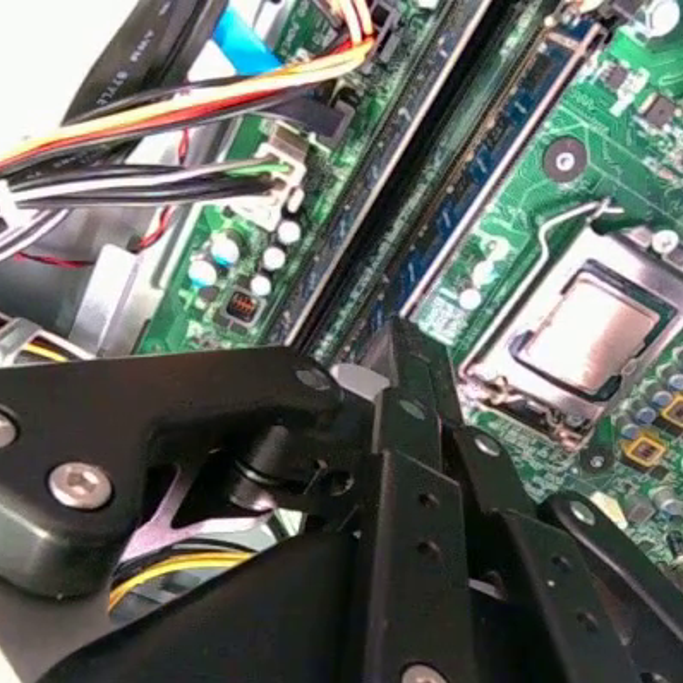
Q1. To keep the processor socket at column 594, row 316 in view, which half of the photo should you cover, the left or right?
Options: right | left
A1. left

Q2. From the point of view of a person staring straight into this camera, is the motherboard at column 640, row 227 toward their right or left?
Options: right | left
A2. left

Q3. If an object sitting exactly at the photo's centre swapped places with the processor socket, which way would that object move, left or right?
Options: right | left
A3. right

